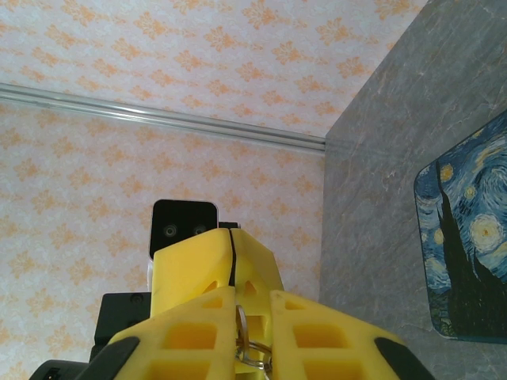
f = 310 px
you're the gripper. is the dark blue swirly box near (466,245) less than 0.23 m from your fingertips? yep
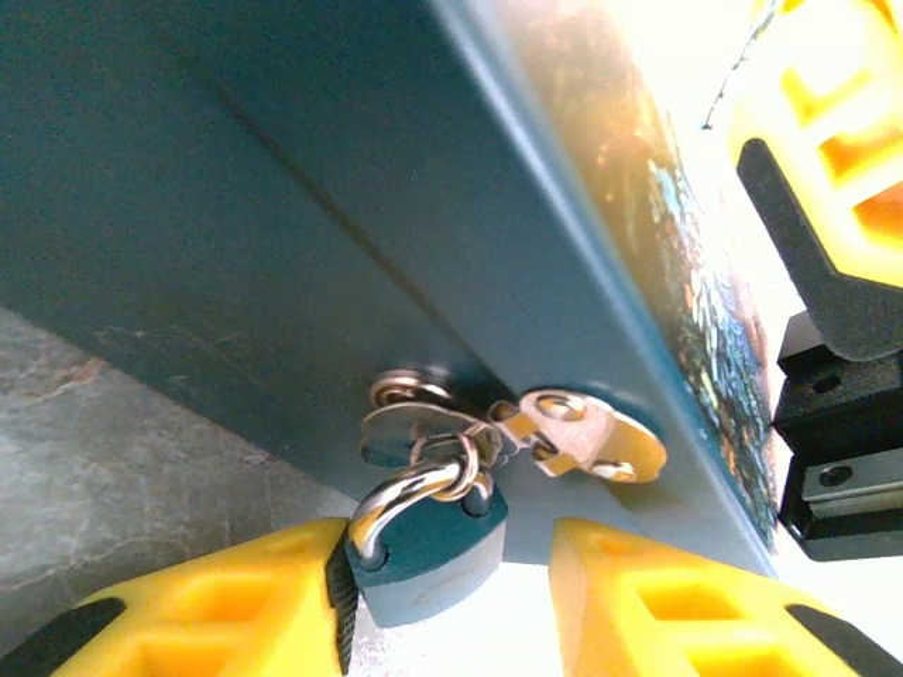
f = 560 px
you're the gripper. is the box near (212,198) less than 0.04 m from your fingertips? nope
